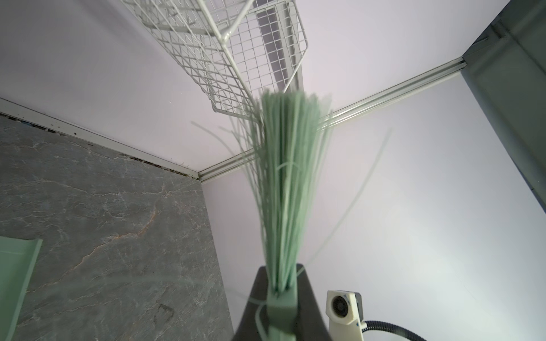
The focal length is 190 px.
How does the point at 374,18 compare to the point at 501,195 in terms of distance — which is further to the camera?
the point at 501,195

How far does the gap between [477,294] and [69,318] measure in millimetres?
847

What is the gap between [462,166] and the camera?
575 mm

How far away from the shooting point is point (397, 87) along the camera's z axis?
62.4 cm

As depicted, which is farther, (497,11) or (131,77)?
(497,11)

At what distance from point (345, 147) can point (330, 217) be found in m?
0.218

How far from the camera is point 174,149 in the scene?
1.710ft

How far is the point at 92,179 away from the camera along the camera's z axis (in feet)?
1.039

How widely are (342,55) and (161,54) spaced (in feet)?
1.154

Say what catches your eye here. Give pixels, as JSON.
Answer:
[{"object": "mint green dustpan", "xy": [14, 280]}, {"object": "mint green brush", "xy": [289, 177]}]

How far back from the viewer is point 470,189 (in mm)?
560

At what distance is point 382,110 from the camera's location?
642mm

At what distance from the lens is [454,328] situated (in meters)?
0.505

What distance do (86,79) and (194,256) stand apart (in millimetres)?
402

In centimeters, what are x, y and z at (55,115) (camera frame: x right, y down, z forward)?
(-35.1, -7.7, 30.4)

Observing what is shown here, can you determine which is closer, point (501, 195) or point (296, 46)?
point (296, 46)

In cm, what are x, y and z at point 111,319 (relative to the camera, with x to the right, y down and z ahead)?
(-23.4, 20.1, 27.2)

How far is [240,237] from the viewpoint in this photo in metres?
0.651
